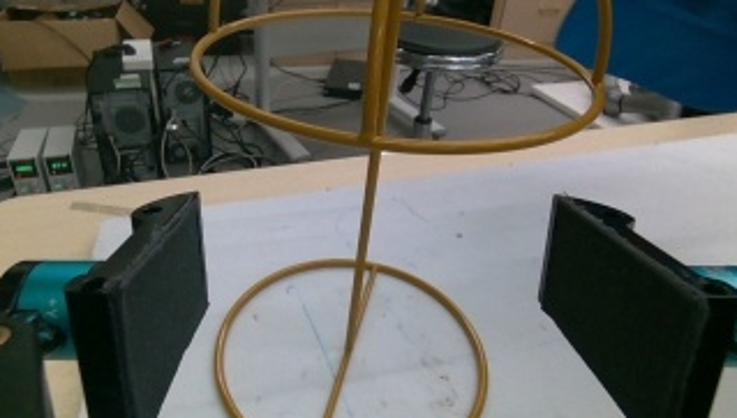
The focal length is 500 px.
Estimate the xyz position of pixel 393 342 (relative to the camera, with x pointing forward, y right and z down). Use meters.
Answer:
(0.316, 0.015, 0.083)

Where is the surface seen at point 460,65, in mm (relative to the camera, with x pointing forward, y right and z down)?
(1153, 206, -325)

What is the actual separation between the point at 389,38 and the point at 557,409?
241mm

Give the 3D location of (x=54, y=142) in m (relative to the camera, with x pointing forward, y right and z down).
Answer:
(1.472, -0.978, -0.208)

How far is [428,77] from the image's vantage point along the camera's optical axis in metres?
1.307

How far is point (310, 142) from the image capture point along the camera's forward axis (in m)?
1.953

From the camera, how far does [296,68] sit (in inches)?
103.77

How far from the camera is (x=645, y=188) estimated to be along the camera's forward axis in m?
0.513

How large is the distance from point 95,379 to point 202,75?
12.7 cm

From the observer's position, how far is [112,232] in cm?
37.9

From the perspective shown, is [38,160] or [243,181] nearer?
[243,181]

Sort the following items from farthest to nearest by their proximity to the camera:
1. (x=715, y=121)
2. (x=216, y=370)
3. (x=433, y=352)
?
(x=715, y=121) → (x=433, y=352) → (x=216, y=370)

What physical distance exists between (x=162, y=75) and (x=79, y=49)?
0.920m

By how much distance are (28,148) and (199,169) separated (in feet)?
1.682

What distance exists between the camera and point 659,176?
0.534 meters

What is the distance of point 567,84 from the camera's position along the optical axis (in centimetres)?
270.0

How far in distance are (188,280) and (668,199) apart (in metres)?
0.516

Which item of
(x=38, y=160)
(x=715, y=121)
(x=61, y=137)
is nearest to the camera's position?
(x=715, y=121)

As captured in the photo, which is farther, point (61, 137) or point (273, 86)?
point (273, 86)

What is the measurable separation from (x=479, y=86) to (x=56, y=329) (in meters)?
2.731

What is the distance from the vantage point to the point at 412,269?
376 mm

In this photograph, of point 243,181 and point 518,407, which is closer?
point 518,407

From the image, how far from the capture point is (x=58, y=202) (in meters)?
0.433
